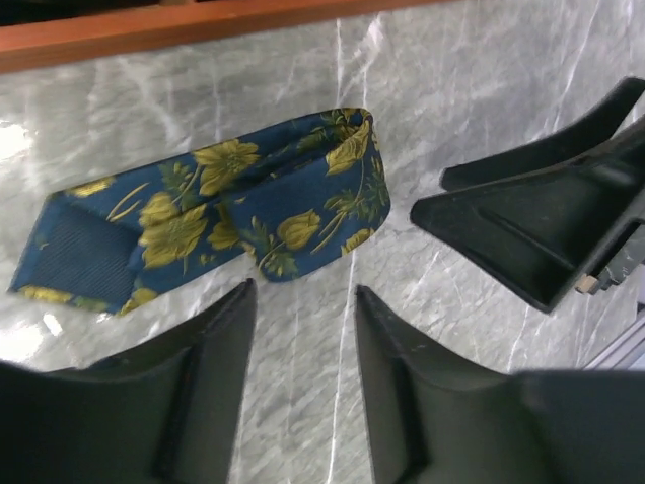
Query: Estimate how far from the lens the spot at pixel (291, 362) is. [inches]
Result: 10.9
Query: Could you estimate how far the spot at pixel (417, 216) is from the camera, in inches?
Result: 8.0
Query: Report the depth value at the spot at pixel (142, 278). [inches]
Result: 8.2
Query: Where along the depth axis is the spot at pixel (325, 169), counting from the camera, in inches?
Result: 7.3
